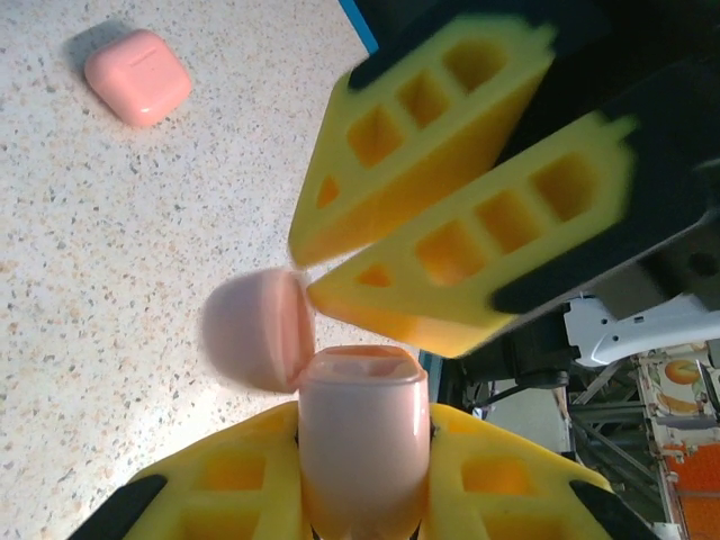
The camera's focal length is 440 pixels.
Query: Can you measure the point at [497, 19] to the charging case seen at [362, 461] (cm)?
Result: 8.3
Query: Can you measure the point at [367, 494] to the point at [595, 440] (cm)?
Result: 388.1
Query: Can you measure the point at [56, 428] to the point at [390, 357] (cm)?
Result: 18.3
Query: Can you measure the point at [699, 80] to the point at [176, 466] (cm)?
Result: 10.7
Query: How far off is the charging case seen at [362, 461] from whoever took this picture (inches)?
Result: 2.6
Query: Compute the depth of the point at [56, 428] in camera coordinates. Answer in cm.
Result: 18.8
